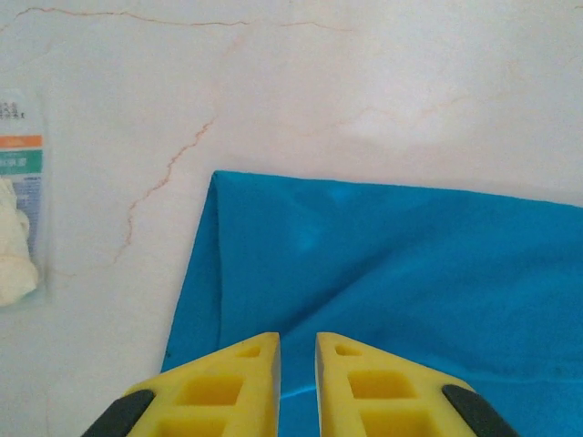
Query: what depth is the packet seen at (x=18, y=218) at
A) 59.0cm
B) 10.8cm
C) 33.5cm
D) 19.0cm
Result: D
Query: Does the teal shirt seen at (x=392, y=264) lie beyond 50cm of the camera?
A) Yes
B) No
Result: B
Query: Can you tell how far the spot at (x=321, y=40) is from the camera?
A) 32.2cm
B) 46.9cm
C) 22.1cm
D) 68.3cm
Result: C
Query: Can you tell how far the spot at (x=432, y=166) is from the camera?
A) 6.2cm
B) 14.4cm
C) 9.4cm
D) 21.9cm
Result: D
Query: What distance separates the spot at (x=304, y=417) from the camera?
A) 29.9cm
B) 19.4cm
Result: B
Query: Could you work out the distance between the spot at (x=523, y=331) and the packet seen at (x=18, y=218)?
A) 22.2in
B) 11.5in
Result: B
